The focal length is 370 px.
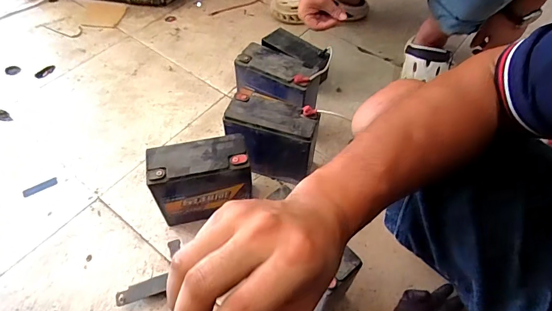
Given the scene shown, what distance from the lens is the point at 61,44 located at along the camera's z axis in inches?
43.69

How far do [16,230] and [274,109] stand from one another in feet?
1.902

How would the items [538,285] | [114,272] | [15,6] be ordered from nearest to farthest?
[538,285], [114,272], [15,6]

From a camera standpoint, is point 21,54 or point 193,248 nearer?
point 193,248

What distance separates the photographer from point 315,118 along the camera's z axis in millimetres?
713

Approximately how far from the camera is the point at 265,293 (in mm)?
206

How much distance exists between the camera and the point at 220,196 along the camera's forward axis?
69.8cm

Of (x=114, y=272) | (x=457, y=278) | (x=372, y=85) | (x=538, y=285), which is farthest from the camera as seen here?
(x=372, y=85)

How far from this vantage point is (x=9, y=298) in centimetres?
67.4

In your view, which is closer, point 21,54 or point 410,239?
point 410,239

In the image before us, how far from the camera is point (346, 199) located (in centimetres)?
29.5

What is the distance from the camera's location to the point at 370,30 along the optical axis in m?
1.153

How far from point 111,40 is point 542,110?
112.6 cm

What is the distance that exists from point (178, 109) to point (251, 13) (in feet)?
1.542

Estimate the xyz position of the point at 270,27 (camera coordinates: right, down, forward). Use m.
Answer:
(-0.019, -0.401, 1.161)

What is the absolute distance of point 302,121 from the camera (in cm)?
71.3

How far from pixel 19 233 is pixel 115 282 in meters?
0.239

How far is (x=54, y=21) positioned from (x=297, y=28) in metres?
0.770

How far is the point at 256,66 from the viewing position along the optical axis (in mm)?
806

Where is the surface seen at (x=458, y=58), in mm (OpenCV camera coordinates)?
(551, -290, 1114)

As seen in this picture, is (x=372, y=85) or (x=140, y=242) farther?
(x=372, y=85)

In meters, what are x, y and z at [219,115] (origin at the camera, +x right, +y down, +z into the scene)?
(-0.143, -0.100, 0.933)

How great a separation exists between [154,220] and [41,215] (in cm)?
23.9
